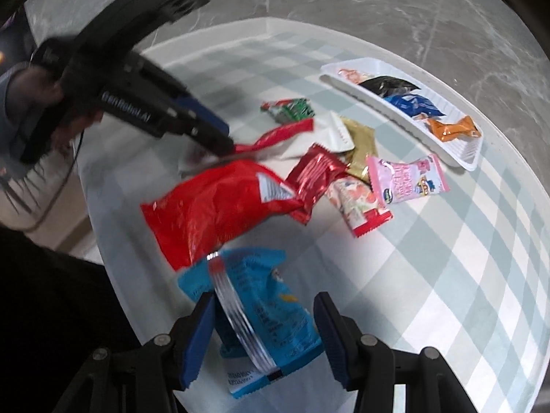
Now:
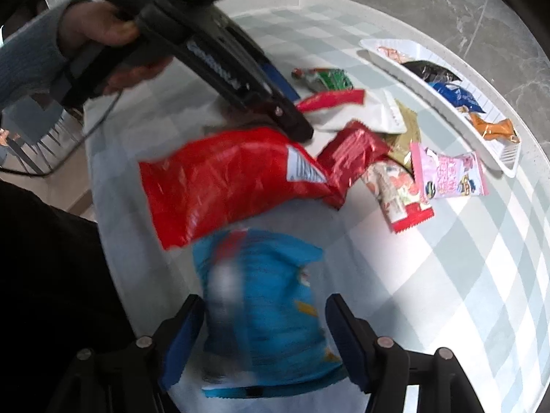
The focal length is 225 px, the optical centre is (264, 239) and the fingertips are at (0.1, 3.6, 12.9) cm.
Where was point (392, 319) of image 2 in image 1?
[365, 311]
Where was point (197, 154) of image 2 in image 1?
[187, 193]
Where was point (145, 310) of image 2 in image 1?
[149, 320]
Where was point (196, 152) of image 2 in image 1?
[186, 191]
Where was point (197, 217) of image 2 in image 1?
[195, 243]
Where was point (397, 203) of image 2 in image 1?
[356, 212]
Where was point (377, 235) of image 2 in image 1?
[342, 241]
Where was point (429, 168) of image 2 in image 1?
[385, 177]
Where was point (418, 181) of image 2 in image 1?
[375, 190]
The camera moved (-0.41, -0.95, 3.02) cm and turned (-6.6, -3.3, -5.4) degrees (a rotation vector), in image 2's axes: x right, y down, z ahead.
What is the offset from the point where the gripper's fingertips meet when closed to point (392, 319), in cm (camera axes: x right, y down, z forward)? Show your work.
Same point in image 1: (365, 311)
Lens distortion: too large to triangulate
Depth ≈ 12.5 cm
Right of the camera ≈ 8.6 cm
Down from the camera ≈ 5.4 cm
From the fingertips = (right, down, depth) - fingertips = (8.6, 5.4, 12.5) - (0.1, 3.6, 12.9) = (8.5, 1.8, -0.4) cm
Between the fingers? no
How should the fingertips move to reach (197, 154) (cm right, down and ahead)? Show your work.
Same point in image 1: (187, 193)
Lens distortion: small
With the camera's turn undone = (187, 193) rotated by (6.6, 3.3, 5.4) degrees = (205, 160)
Disparity in x = 205 - 197 = 8 px, too small to triangulate
Depth ≈ 11.1 cm
Right of the camera ≈ -3.6 cm
Down from the camera ≈ -4.5 cm
From the fingertips = (right, down, depth) - fingertips = (-3.6, -4.5, 11.1) - (0.1, 3.6, 12.9) = (-3.7, -8.1, -1.8) cm
Between the fingers? no
